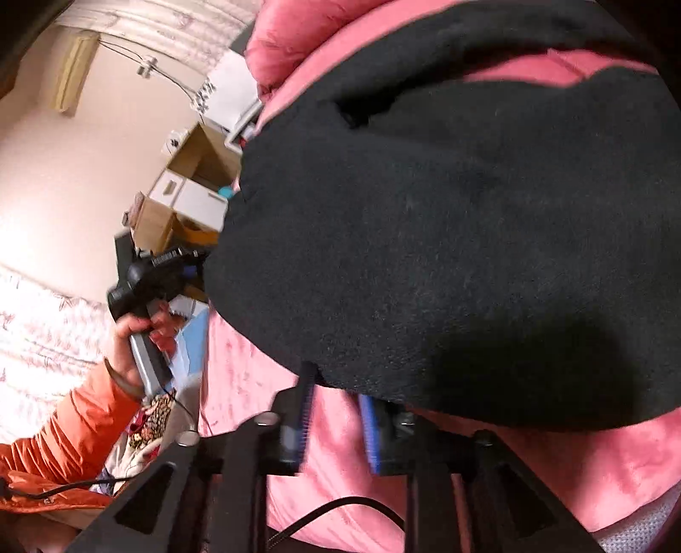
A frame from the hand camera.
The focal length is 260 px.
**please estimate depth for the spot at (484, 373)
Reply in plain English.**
Estimated at 8.0 centimetres.

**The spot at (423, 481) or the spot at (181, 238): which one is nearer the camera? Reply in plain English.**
The spot at (423, 481) is in front.

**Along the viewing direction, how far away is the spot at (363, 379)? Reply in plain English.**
The camera is 10.5 centimetres from the spot at (363, 379).

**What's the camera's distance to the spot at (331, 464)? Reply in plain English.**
The depth is 13.3 centimetres.

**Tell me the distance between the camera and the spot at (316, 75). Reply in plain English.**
Estimated at 42.5 centimetres.

